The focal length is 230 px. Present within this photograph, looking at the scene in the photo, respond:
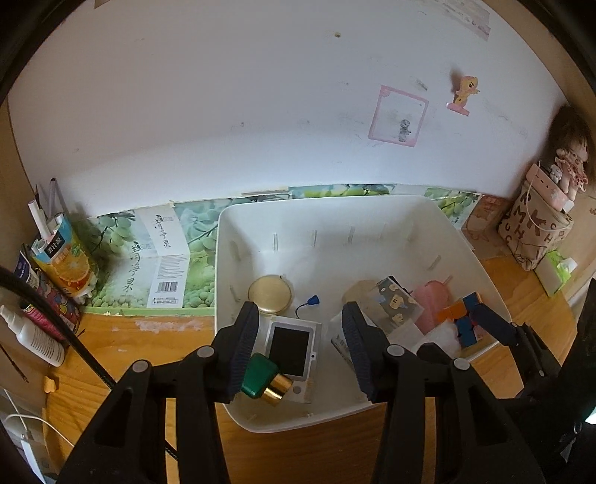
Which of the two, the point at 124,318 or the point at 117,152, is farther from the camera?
the point at 124,318

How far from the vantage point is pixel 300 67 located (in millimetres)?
172

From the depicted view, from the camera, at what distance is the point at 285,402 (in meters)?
0.198

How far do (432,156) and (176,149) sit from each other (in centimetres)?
33.2

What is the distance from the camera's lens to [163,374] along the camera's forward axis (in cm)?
6.8

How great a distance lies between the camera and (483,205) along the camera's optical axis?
1.169ft

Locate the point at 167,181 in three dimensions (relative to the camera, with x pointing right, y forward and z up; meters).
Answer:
(-0.158, 0.236, 0.082)

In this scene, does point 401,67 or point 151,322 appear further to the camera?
point 151,322

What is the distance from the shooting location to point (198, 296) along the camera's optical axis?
28.0 centimetres

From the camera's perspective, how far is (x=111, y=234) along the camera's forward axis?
269 mm

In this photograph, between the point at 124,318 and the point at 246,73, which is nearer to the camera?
the point at 246,73

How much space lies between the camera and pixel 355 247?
1.149 feet

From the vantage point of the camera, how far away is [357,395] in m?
0.204

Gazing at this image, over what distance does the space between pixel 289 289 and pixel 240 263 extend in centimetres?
8.2

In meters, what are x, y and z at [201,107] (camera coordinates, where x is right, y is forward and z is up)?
(-0.098, 0.185, 0.143)

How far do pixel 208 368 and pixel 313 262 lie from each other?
262 millimetres

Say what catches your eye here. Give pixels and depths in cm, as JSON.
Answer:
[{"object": "dark screen", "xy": [291, 346], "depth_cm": 21.8}, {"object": "wooden counter", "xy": [149, 346], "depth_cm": 22.4}, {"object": "round gold compact", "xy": [270, 294], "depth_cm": 27.0}, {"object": "gold cap", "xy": [277, 389], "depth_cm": 16.6}, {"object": "white plastic bin", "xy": [463, 247], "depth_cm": 25.3}]

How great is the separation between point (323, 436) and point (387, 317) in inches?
6.07
